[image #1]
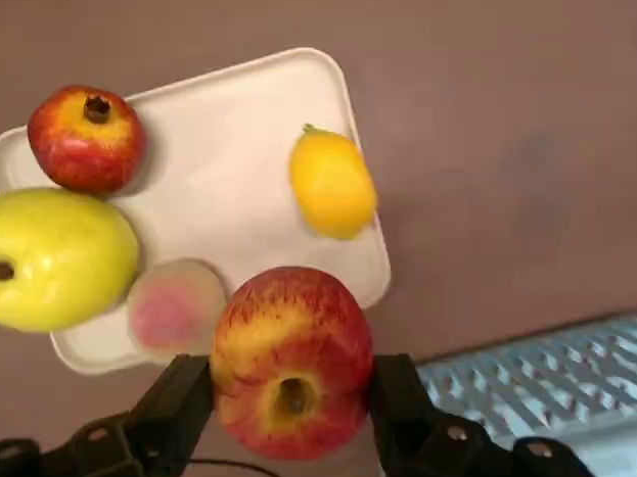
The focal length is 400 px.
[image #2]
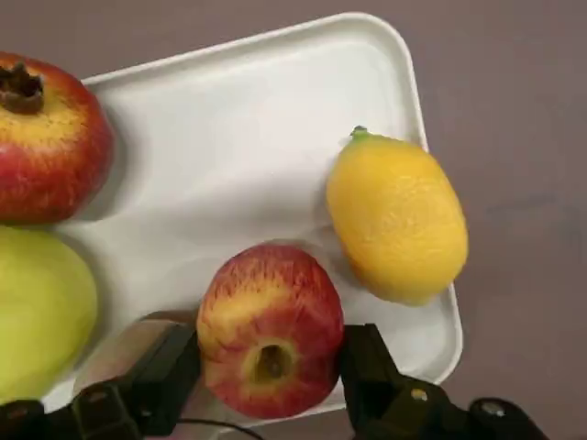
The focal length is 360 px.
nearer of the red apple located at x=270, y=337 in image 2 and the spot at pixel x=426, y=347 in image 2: The red apple located at x=270, y=337 in image 2
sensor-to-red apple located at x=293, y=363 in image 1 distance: 12.1 cm
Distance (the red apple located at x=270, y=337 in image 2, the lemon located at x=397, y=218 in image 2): 7.3 cm
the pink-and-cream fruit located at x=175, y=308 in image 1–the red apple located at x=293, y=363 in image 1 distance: 19.5 cm
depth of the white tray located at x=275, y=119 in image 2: 20.6 cm
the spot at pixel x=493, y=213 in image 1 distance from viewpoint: 34.2 cm
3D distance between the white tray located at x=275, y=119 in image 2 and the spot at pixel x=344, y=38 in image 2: 6.0 cm
